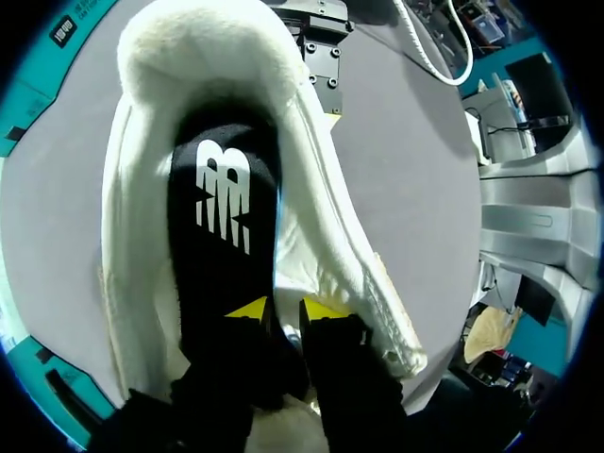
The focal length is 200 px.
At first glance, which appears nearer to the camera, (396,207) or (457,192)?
(396,207)

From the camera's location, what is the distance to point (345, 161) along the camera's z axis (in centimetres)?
15.0

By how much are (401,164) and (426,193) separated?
0.043 metres

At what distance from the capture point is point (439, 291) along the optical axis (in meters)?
0.188

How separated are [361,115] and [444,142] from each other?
4.81 inches

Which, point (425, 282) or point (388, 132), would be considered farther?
point (425, 282)

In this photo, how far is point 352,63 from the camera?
145mm

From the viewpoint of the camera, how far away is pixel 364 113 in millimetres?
151

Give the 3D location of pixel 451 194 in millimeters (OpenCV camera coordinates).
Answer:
(185, -37, 181)

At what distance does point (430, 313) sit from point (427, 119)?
233 mm

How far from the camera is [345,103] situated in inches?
5.78

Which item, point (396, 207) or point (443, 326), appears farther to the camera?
point (443, 326)

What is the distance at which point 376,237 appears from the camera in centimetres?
16.1

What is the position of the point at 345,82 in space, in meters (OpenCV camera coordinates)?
(0.047, -0.132, 0.145)

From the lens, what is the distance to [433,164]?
0.564 ft

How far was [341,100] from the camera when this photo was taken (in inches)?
3.54

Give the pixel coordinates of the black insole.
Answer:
(222, 216)

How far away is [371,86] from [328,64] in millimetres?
101
